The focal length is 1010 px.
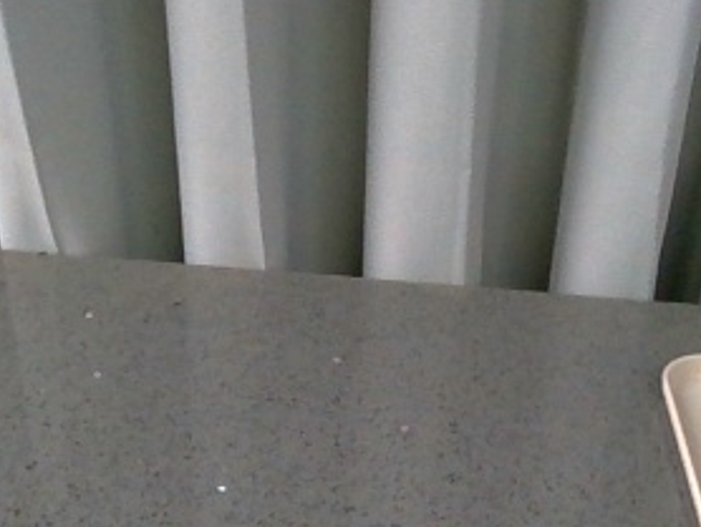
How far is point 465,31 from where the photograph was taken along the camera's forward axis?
61.4 centimetres

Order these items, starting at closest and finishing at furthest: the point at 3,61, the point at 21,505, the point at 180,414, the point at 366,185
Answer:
the point at 21,505 → the point at 180,414 → the point at 3,61 → the point at 366,185

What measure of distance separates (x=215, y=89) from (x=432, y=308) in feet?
0.65

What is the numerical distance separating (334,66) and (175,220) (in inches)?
6.58

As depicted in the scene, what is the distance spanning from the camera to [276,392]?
57.0 cm

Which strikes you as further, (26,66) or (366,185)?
(366,185)

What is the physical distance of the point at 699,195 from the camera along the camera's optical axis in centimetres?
69.1

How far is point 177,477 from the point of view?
0.49 meters

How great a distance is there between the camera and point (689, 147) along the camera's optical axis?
0.67m

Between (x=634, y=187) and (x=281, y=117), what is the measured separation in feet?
0.76

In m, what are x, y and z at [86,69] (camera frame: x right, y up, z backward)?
(-0.174, 0.126, -0.675)

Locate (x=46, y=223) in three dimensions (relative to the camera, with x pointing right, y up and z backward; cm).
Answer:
(-21.3, 2.8, -70.5)

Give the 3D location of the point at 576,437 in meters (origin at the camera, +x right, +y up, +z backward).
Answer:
(0.121, -0.093, -0.535)

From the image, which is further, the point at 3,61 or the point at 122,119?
the point at 122,119

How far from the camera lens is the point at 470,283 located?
705 millimetres

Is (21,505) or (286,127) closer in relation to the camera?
(21,505)

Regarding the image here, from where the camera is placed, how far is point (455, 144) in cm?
65.0

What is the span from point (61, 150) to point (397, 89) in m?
0.23

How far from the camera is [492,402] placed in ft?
1.85

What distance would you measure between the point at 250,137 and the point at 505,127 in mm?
163

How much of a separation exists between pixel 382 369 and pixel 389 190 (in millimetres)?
141

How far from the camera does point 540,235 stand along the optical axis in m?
0.72

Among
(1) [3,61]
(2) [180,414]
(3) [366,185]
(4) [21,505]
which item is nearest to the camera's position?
(4) [21,505]
